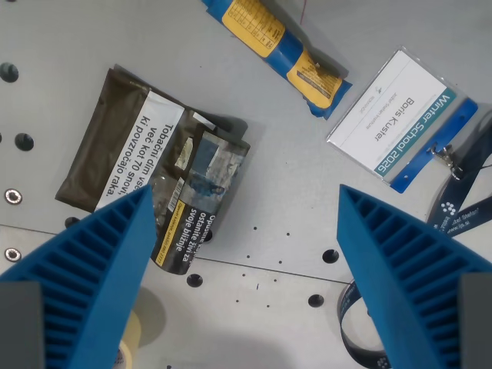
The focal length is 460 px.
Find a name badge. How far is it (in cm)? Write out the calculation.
Pixel: (392, 111)
Endpoints: (363, 91), (431, 145)
Size in the image = √((431 - 363)² + (145 - 91)²) = 87 px
Actual size ≈ 8.7 cm
Depth = focal length · actual size / size in the image = 460 · 8.7 / 87 = 46.0 cm
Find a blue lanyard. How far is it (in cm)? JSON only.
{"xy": [463, 183], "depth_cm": 46.1}
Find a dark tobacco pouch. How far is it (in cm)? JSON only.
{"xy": [154, 177], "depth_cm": 46.9}
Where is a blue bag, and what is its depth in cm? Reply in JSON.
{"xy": [277, 50], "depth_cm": 38.7}
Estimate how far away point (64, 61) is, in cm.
42.2
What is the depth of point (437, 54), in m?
0.420
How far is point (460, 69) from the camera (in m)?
0.425
